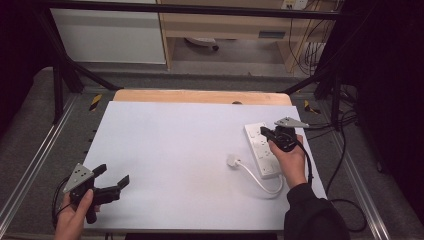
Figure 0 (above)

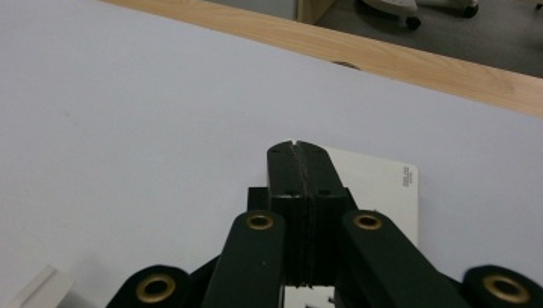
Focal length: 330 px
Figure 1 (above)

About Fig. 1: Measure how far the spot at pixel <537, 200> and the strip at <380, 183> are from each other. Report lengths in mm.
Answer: 107 mm.
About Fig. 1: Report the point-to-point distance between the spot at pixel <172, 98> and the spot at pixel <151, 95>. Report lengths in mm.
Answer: 21 mm.
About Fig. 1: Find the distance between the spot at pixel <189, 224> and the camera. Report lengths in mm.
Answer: 201 mm.
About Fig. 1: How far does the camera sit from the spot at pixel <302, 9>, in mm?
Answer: 1397 mm.
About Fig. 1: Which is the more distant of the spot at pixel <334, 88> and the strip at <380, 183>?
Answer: The spot at pixel <334, 88>.
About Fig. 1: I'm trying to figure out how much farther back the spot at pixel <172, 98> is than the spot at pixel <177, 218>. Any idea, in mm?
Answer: 79 mm.
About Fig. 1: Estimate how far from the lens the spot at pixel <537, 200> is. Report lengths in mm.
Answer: 208 mm.
